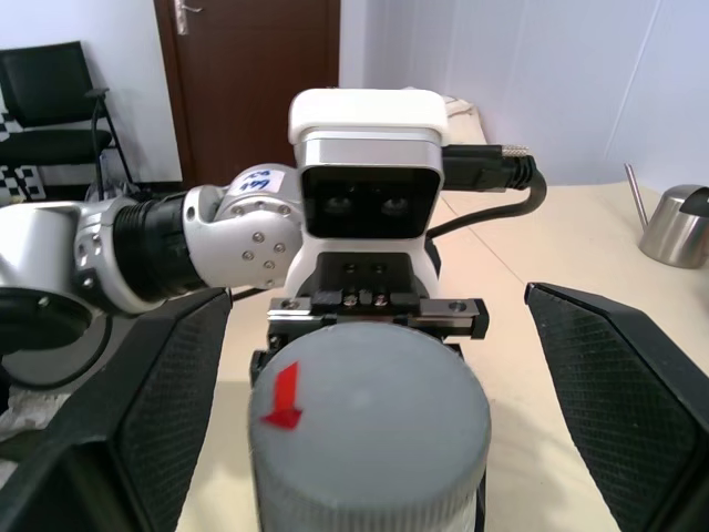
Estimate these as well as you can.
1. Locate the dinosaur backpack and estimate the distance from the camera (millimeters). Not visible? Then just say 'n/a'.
n/a
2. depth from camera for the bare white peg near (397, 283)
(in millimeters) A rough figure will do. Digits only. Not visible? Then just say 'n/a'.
n/a
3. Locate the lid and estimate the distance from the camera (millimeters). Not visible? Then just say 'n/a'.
(372, 427), 74 mm
